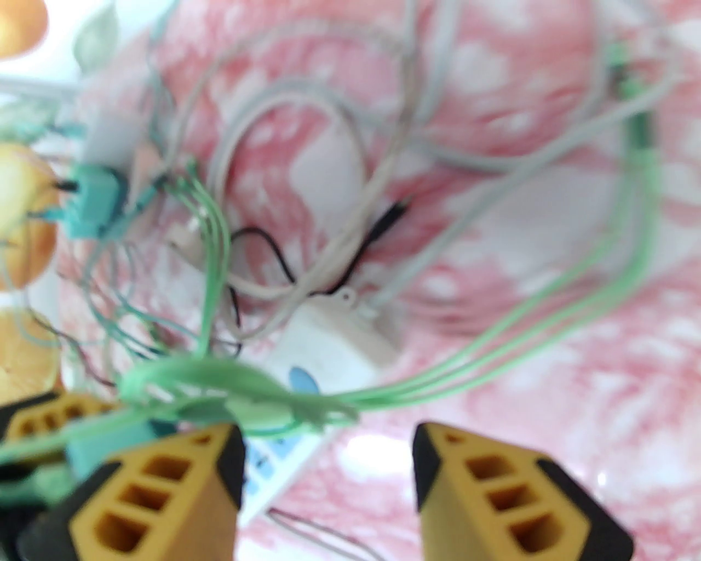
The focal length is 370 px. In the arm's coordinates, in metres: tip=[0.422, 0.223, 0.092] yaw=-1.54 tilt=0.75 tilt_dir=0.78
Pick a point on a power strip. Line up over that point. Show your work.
Power strip: pixel (329, 349)
Going straight down, the gripper lands at: (434, 373)
Gap right in the image ≈ -0.040 m
Gap up in the image ≈ 0.014 m
Image right, in the arm's axes = (cos(yaw), sin(yaw)) = (cos(-1.54), sin(-1.54)) = (0.031, -1.000)
Image up, in the arm's axes = (-sin(yaw), cos(yaw)) = (1.000, 0.031)
Move = gap right · image right + gap up · image up = -0.040 · (0.031, -1.000) + 0.014 · (1.000, 0.031) = (0.013, 0.040) m
New position = tip + move = (0.422, 0.223) + (0.013, 0.040) = (0.435, 0.263) m
Length of the move = √(0.013² + 0.040²) = 0.042 m
Lined up before moving (within 0.02 m)? 0.042 ≥ 0.02, so no
